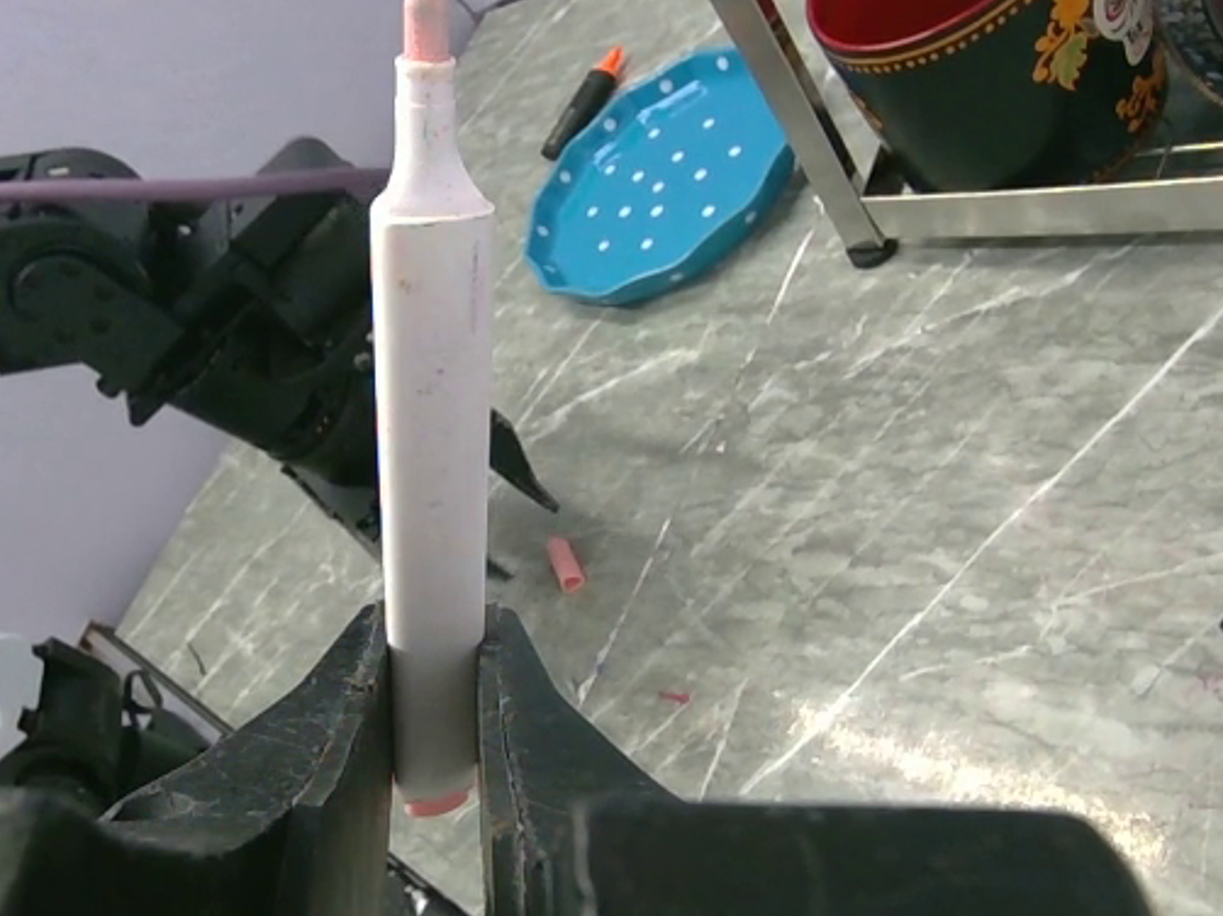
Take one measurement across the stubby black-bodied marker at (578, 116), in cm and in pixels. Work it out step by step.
Actual size ≈ 10.3 cm
Edges: (550, 158), (623, 49)
Size in the image = √((623 − 550)² + (158 − 49)²) = 131 px
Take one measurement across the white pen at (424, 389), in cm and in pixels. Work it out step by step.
Actual size ≈ 1.3 cm
Edges: (376, 389), (490, 389)
Size in the image = 490 − 376 = 114 px
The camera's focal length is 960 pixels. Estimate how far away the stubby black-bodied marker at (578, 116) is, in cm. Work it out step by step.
Distance = focal length × actual size / size in the image = 960 × 10.3 / 131 = 75.5 cm
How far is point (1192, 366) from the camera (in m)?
0.35
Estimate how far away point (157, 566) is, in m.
0.83
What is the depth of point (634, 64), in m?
0.72
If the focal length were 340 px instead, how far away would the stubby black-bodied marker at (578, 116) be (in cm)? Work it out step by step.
Distance = focal length × actual size / size in the image = 340 × 10.3 / 131 = 26.7 cm
